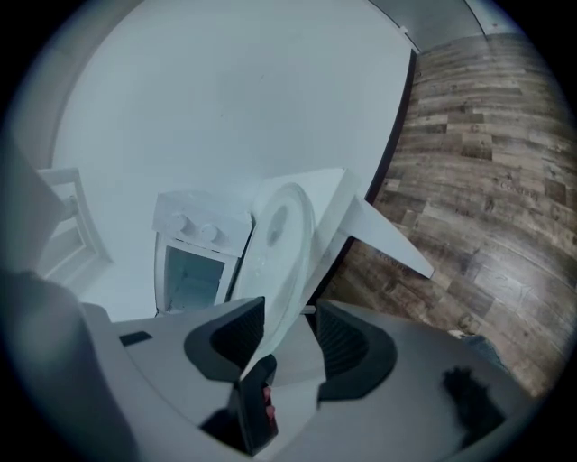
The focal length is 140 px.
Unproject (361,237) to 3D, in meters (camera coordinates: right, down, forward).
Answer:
(0.102, 0.007, 0.178)

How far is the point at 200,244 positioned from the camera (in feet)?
0.972

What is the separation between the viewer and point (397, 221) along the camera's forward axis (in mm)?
709

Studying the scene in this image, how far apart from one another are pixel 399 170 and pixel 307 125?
0.715m

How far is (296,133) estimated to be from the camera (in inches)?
23.69

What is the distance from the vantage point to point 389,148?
2.643 feet

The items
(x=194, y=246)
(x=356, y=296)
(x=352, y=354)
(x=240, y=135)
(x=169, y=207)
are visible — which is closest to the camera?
(x=352, y=354)

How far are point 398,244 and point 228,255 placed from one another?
41.3 cm

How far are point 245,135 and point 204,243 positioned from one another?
0.538 metres

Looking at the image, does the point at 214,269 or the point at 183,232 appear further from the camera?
the point at 214,269

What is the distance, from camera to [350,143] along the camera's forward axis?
695 millimetres

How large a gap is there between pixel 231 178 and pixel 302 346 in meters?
1.055

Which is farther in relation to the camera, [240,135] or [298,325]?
[298,325]

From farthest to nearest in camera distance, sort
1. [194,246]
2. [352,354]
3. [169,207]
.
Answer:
[194,246] > [169,207] > [352,354]

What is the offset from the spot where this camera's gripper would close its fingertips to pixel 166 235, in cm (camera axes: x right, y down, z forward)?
(-31.9, -4.5, 18.1)

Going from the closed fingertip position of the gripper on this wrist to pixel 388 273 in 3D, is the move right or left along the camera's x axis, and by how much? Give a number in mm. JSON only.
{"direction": "right", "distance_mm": 570}

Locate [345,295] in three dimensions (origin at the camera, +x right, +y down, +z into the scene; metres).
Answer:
(0.394, 0.440, 0.871)

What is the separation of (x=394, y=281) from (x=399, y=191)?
0.575 metres

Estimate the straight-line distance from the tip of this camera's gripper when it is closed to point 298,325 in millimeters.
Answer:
1013

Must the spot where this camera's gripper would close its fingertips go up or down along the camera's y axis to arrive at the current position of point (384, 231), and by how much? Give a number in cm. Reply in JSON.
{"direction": "up", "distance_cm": 5.6}

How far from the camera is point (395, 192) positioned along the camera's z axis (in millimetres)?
766

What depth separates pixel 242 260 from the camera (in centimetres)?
40.4

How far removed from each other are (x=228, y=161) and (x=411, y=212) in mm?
1020

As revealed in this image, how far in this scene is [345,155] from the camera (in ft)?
2.337

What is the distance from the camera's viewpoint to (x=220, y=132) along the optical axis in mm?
503

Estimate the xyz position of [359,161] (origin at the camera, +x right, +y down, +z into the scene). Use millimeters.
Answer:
(439, -455, 746)

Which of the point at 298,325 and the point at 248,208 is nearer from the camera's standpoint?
the point at 248,208
